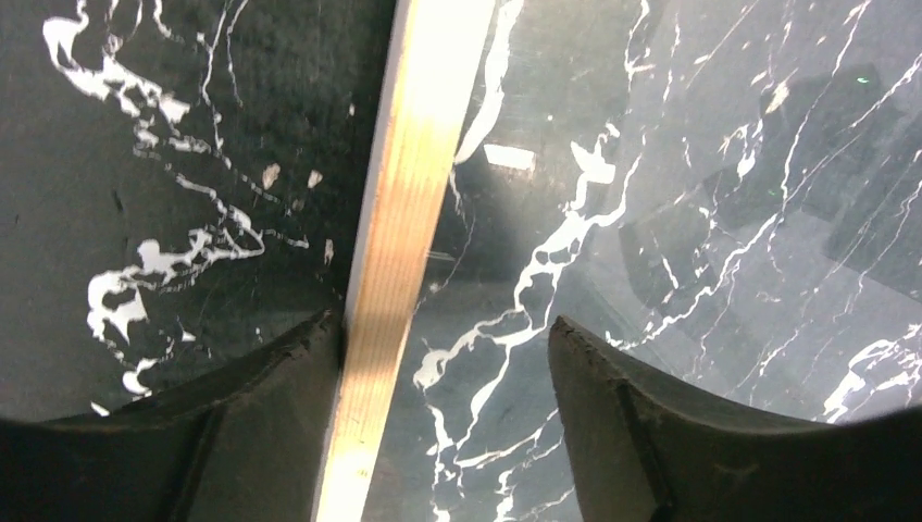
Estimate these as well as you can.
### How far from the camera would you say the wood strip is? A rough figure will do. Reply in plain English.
Seen from the camera, the wood strip lies at a depth of 10 cm.

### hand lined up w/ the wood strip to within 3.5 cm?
No

